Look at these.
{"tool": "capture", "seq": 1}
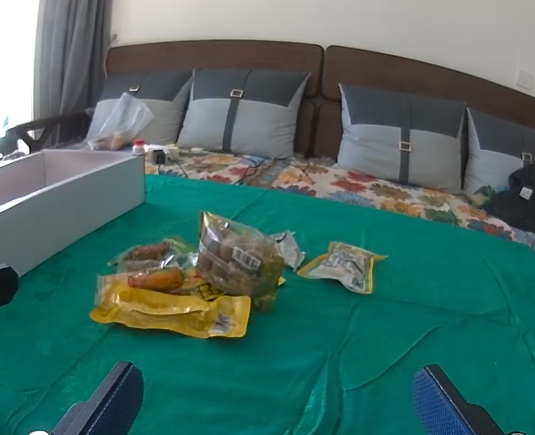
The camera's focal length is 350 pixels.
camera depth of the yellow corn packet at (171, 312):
0.32m
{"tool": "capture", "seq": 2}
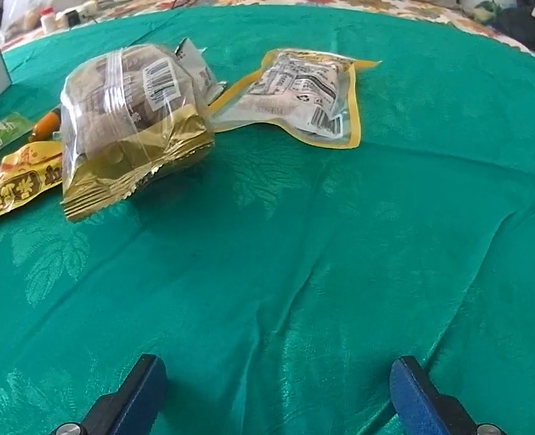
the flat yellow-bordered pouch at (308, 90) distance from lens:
0.20m
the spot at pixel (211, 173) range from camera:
0.19m
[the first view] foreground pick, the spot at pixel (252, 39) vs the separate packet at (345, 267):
the separate packet at (345, 267)
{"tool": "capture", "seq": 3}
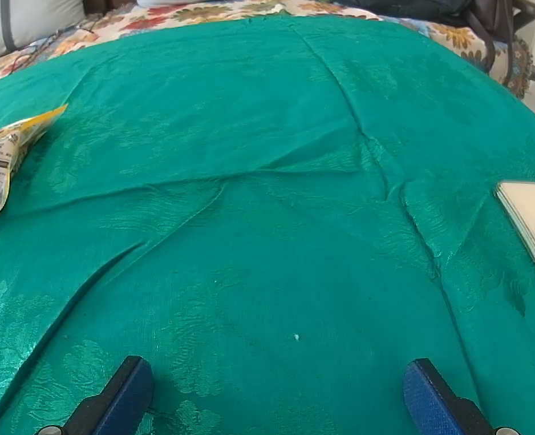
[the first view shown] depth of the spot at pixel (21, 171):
0.62m
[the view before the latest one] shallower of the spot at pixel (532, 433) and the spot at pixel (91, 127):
the spot at pixel (532, 433)
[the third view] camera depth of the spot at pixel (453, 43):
0.77m
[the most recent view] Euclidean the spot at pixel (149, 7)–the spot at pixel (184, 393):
1.22m
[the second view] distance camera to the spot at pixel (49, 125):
0.23m
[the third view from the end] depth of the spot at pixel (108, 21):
1.82m
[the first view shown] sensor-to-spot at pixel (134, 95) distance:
1.64m
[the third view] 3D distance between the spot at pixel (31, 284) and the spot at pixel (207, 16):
0.86m
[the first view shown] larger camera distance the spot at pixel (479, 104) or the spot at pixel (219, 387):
the spot at pixel (479, 104)
